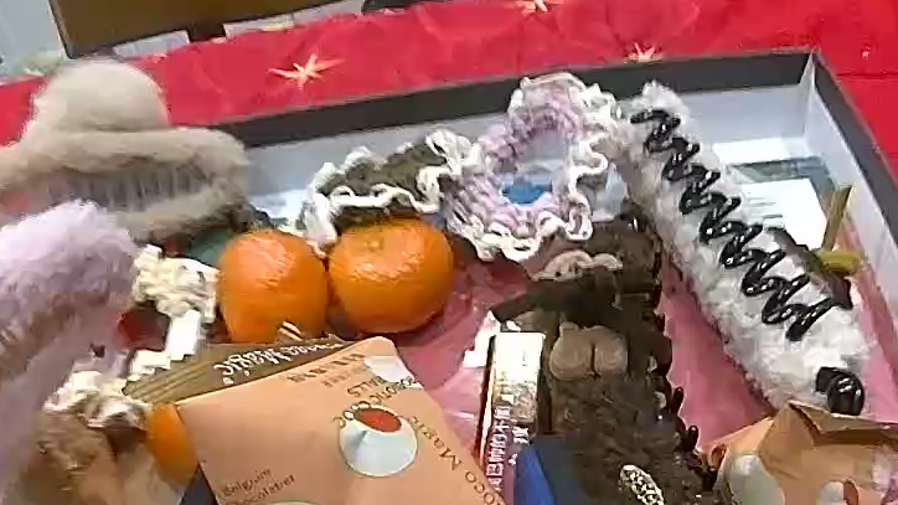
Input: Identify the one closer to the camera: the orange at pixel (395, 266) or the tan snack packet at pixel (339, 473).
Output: the tan snack packet
